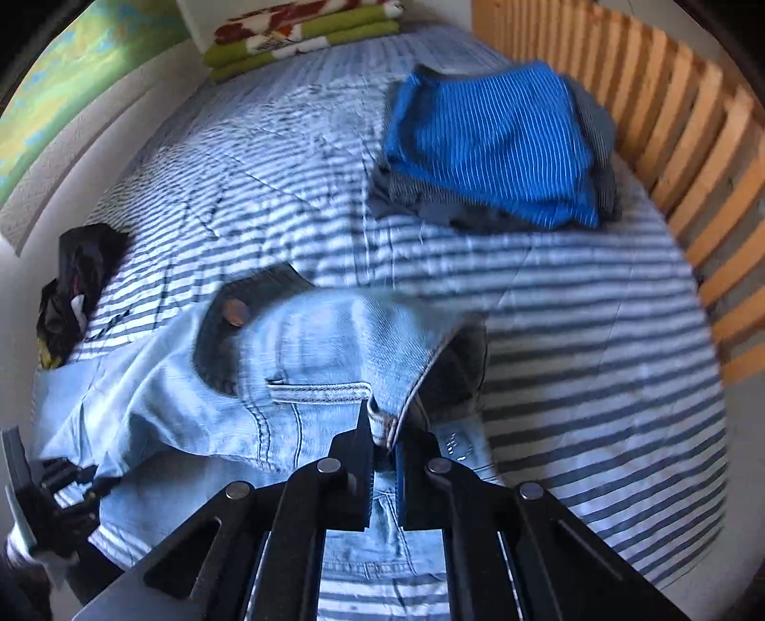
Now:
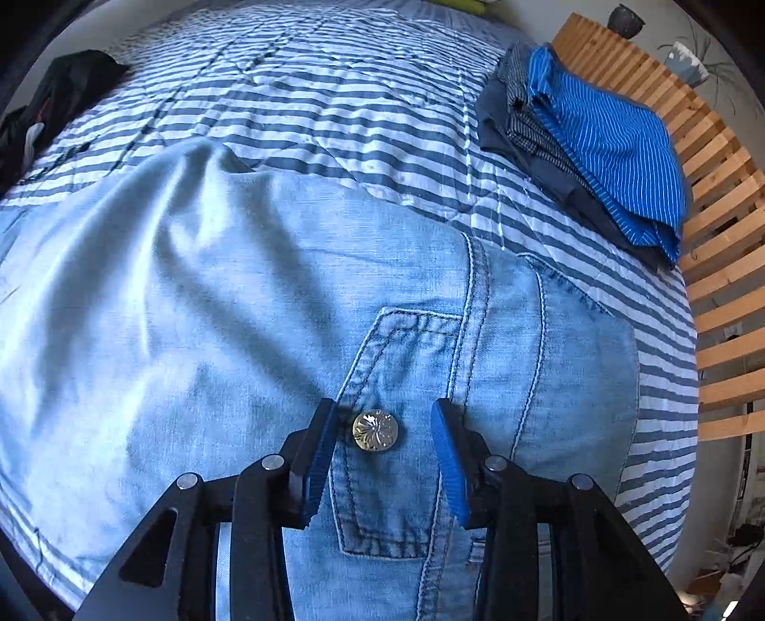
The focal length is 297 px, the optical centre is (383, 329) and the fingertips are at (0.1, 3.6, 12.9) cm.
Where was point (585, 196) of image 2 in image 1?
[475, 213]
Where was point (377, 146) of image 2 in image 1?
[297, 267]
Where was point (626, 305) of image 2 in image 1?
[560, 292]
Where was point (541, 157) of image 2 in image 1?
[425, 200]
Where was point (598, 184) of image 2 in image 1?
[484, 194]
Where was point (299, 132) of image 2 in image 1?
[251, 272]
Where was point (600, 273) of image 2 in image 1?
[517, 276]
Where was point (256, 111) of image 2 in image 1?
[223, 264]
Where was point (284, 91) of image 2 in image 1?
[236, 238]
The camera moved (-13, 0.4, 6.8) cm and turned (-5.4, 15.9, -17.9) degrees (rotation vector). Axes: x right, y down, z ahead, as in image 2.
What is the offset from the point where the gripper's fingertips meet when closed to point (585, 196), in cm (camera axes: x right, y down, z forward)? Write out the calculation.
Match in image 1: (475, 213)
Lens distortion: too large to triangulate
Depth by eye ≈ 20.4 cm
Right of the camera ≈ 18.4 cm
Down from the camera ≈ -12.1 cm
From the fingertips = (right, down, depth) - fingertips = (18.4, -12.1, 20.4) - (0.1, 3.6, 12.9) = (18.3, -15.7, 7.5) cm
Between the fingers? no
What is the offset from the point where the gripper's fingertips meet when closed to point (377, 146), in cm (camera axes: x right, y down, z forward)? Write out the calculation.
Match in image 1: (297, 267)
Lens distortion: large, but it has little effect on this depth
With the camera's turn undone = (297, 267) rotated by (5.4, -15.9, 17.9) degrees = (227, 186)
Shift in x = 227 - 377 = -150 px
Pixels from centre = 227 - 383 = -156 px
Depth = (focal length × move right - pixels from centre × move ahead) / shift = (297 × (-13) - (-156) × 6.8) / (-150) = (-3861 - (-1060.8)) / (-150) = -2800.2 / (-150) = 18.7 cm
Right of the camera ≈ -0.4 cm
Down from the camera ≈ -13.3 cm
From the fingertips = (right, down, depth) - fingertips = (-0.4, -13.3, 18.7) - (0.1, 3.6, 12.9) = (-0.5, -16.9, 5.8) cm
Between the fingers? no
